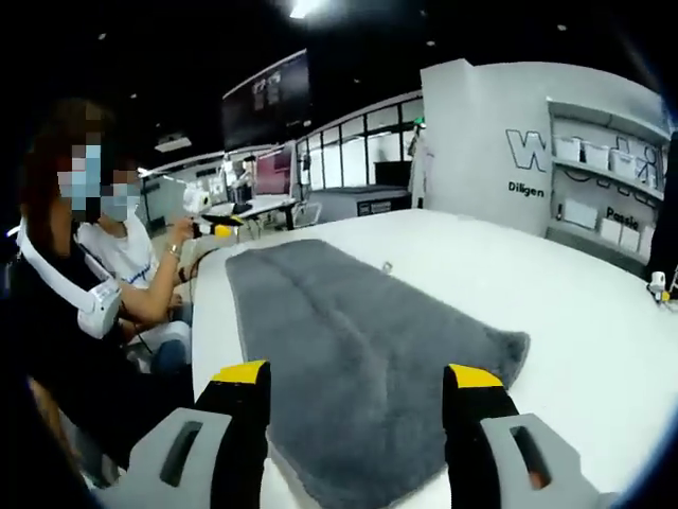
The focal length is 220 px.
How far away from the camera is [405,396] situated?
20.1 cm

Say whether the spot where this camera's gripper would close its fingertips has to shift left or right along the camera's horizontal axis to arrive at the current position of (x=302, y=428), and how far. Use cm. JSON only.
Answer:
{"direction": "left", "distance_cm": 5.8}

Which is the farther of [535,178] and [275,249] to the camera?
[535,178]

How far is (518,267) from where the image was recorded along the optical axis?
1.560ft

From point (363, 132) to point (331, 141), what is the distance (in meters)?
1.340

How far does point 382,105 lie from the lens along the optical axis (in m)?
3.548

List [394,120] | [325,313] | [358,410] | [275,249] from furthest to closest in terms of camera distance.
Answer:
[394,120], [275,249], [325,313], [358,410]

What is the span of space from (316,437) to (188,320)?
25.23 inches

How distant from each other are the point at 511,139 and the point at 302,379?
287.1 cm

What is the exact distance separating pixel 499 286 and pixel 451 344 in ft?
0.767

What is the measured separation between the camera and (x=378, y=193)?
2.606 meters

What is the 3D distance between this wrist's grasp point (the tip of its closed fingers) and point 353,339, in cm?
17.4

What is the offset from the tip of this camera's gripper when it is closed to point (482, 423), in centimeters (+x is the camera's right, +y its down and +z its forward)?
(3.5, 0.0, -7.4)

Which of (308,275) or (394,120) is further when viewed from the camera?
(394,120)

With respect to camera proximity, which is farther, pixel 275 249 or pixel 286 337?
pixel 275 249

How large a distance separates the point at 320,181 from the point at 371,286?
629.8 cm

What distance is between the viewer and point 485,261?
1.728 feet

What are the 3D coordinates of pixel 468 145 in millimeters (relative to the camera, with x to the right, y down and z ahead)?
(1422, -1434, 2175)

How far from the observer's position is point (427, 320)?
1.053ft

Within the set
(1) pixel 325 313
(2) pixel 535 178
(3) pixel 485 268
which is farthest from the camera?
(2) pixel 535 178

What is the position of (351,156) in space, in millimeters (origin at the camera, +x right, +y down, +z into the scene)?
(1, -2527, 4842)

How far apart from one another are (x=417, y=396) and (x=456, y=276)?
33.1cm

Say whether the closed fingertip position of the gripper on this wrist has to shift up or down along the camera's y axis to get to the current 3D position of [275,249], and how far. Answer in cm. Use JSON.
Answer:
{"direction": "up", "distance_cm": 10.2}

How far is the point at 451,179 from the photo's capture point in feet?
8.139

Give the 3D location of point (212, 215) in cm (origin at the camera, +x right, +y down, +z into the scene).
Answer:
(-39.9, -14.0, 54.7)

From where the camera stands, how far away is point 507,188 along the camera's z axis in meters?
2.017

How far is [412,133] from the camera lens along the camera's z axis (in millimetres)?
3369
